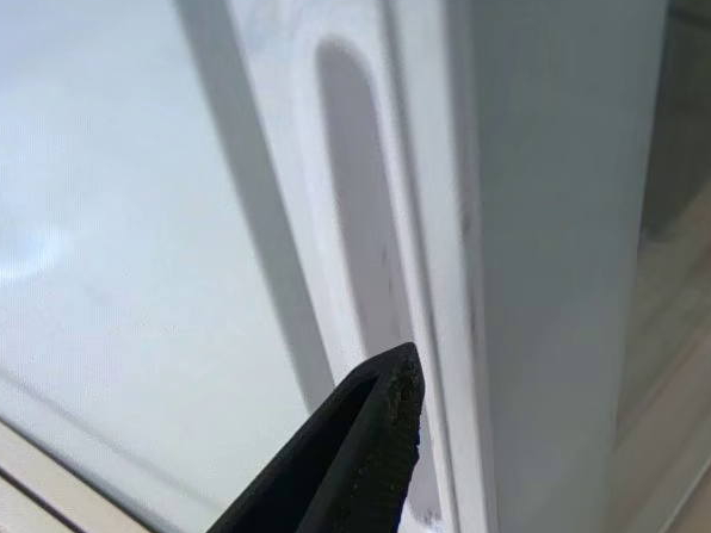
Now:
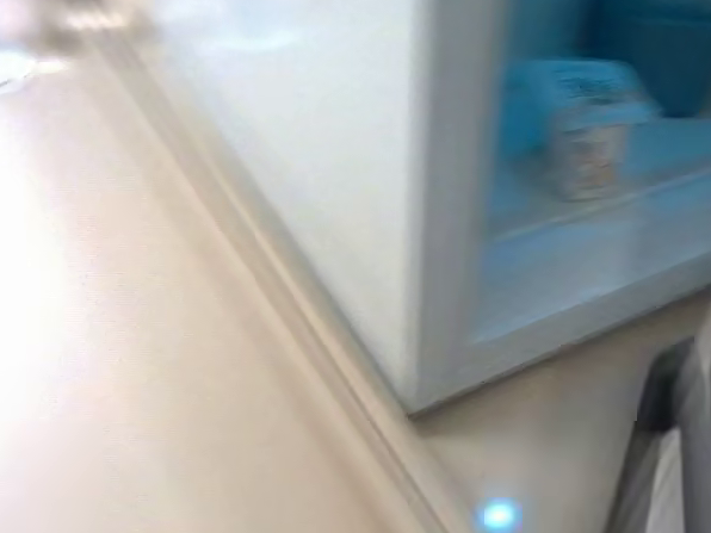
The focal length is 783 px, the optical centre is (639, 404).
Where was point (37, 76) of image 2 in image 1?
out of view
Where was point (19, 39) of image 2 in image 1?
out of view
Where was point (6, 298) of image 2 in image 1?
out of view
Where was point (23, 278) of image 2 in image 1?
out of view
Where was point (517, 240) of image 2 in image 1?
hidden
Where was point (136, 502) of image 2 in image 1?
out of view
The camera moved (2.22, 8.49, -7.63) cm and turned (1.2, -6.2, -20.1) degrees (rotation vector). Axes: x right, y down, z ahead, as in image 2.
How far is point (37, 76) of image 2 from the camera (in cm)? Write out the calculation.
In image 1: out of view, so can't triangulate
Depth ≈ 53.8 cm
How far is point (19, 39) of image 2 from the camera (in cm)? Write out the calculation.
In image 1: out of view, so can't triangulate
Depth ≈ 55.1 cm
